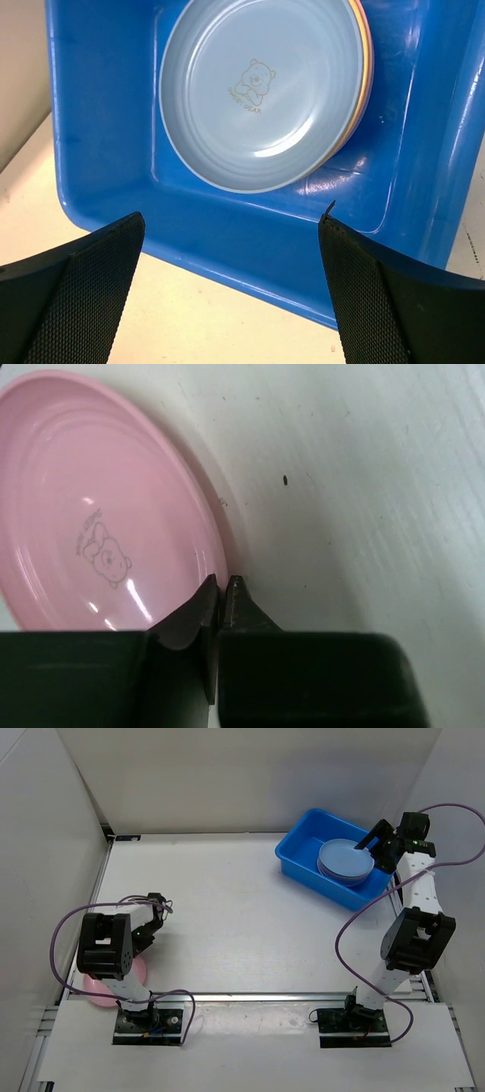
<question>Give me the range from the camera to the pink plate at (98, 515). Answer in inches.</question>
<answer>6.7 in.</answer>
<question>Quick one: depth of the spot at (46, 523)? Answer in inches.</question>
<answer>7.6 in.</answer>
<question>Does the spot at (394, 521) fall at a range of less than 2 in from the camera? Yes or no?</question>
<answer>No.</answer>
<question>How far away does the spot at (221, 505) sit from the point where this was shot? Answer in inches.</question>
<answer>5.5 in.</answer>
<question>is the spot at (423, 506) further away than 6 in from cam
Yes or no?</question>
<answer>No.</answer>
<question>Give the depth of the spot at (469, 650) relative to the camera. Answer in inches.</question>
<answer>4.3 in.</answer>
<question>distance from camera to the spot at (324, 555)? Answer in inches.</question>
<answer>4.9 in.</answer>
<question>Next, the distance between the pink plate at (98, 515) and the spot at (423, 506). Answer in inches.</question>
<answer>6.3 in.</answer>
